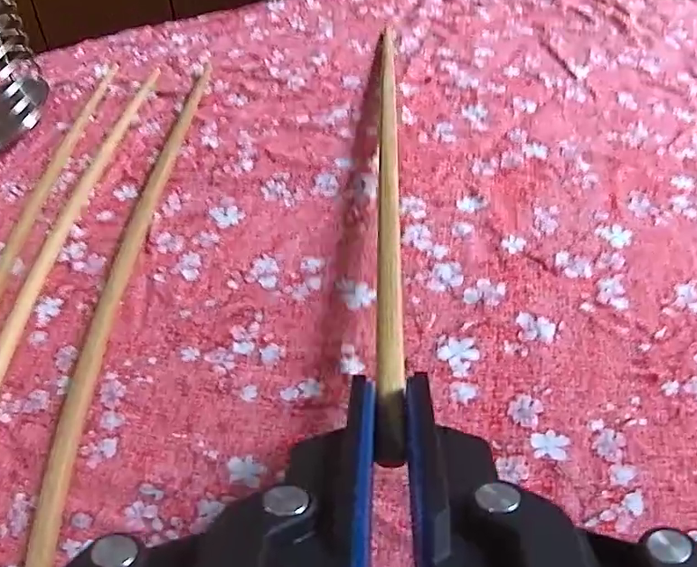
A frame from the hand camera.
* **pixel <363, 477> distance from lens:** 3 inches.
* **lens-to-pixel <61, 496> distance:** 5 inches.
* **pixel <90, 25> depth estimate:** 48 inches.
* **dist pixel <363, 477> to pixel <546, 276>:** 4 inches.
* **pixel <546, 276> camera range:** 7 inches.
